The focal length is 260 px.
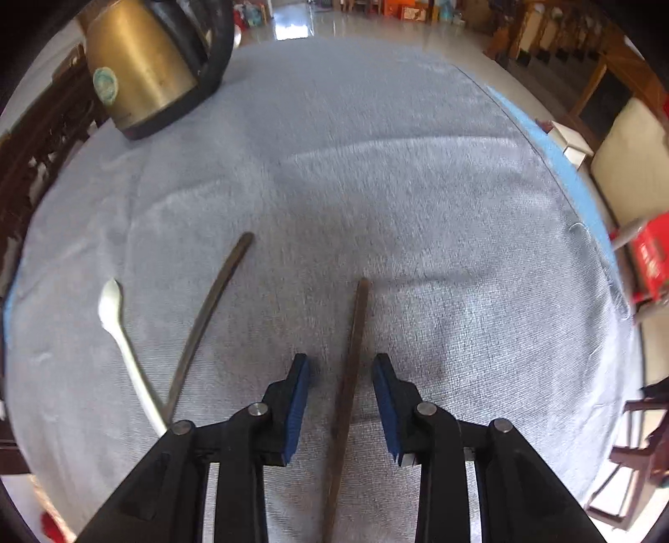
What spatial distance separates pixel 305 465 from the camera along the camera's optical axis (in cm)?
11.3

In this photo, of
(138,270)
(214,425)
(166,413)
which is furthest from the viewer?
(138,270)

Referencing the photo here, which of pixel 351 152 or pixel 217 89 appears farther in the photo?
pixel 217 89

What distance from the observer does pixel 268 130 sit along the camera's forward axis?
17.8cm

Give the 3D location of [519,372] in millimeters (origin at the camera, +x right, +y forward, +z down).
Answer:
(108, 121, 47)

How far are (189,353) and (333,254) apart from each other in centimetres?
10.3

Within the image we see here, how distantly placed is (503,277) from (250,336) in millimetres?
154

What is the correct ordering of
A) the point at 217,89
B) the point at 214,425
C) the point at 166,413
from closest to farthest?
the point at 214,425
the point at 166,413
the point at 217,89

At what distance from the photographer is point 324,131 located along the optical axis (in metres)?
0.174

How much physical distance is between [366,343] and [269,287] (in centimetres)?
6.1

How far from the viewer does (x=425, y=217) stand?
0.149 meters

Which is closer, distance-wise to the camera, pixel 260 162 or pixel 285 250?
pixel 285 250

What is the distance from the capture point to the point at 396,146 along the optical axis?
167 mm

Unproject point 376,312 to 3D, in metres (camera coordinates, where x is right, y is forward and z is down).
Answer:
(0.020, 0.134, 0.009)

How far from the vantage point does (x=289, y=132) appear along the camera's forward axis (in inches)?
6.92

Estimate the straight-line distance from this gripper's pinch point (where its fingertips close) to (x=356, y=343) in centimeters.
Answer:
1.4

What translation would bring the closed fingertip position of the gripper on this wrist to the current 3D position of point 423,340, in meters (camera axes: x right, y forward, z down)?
(0.043, 0.001, -0.012)

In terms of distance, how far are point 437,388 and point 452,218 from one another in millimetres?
104

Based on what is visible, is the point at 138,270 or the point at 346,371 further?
the point at 138,270

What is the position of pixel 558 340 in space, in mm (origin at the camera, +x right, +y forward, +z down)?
(148, 124, 31)

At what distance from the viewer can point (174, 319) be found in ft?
0.446

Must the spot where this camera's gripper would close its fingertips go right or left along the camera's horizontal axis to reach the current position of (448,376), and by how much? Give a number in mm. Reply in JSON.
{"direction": "right", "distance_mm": 57}

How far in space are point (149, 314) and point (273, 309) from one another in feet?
0.298

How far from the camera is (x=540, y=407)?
0.372 feet

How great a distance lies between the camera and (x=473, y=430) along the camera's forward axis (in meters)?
0.070

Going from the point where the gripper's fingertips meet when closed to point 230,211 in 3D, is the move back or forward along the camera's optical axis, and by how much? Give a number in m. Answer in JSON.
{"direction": "forward", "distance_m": 0.026}

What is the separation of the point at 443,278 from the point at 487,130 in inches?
6.80
